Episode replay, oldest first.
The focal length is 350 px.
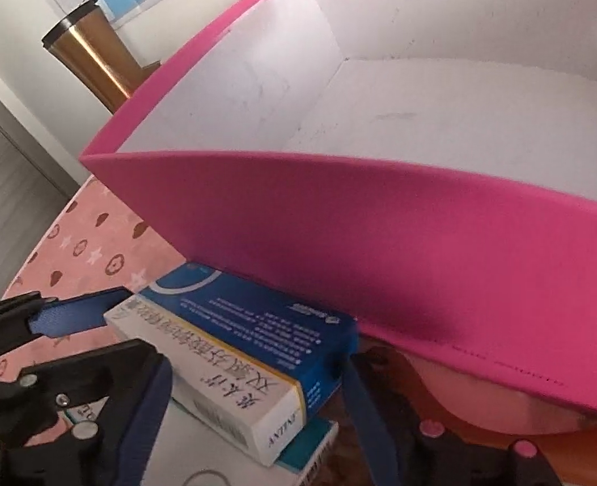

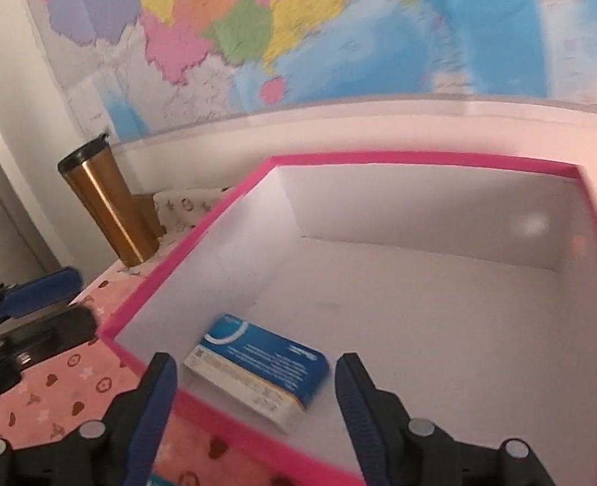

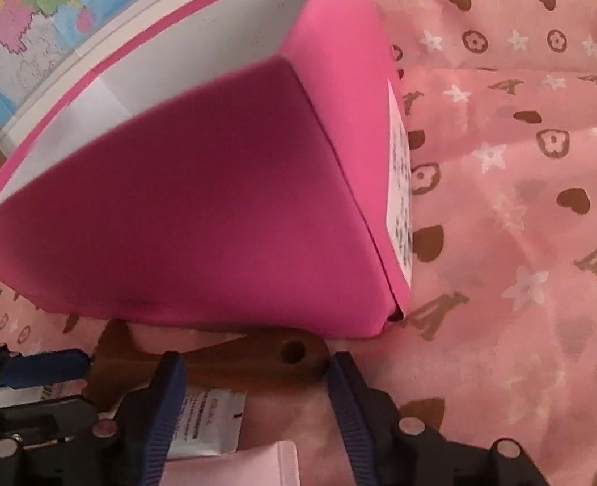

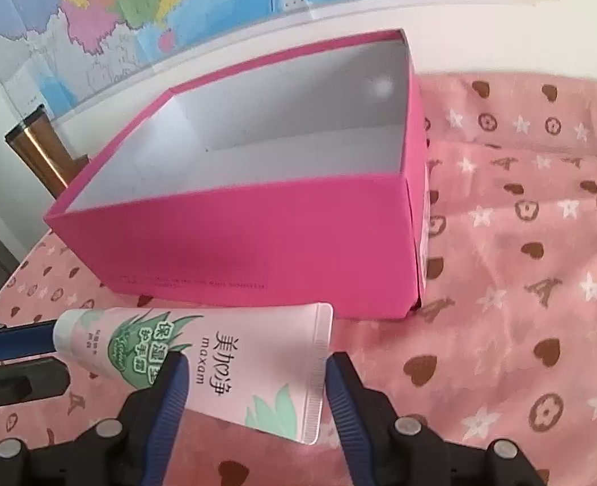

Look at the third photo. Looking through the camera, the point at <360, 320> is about 114 mm away.
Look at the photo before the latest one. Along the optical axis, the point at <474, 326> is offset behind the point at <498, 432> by 26 mm.
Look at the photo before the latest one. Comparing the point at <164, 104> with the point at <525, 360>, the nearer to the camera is the point at <164, 104>.
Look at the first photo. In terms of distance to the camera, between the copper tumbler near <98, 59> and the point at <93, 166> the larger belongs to the copper tumbler near <98, 59>.
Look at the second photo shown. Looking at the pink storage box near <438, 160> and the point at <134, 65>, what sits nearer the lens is the pink storage box near <438, 160>.
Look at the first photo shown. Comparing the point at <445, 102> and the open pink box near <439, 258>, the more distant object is the point at <445, 102>.
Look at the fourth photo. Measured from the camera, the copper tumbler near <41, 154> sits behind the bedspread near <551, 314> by 270 mm.
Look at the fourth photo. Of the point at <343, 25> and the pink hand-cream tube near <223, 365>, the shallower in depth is the pink hand-cream tube near <223, 365>.
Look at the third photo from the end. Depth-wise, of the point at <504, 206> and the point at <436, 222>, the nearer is the point at <504, 206>.
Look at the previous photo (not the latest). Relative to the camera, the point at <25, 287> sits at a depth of 184 mm.
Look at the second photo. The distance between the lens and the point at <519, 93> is 225 mm.
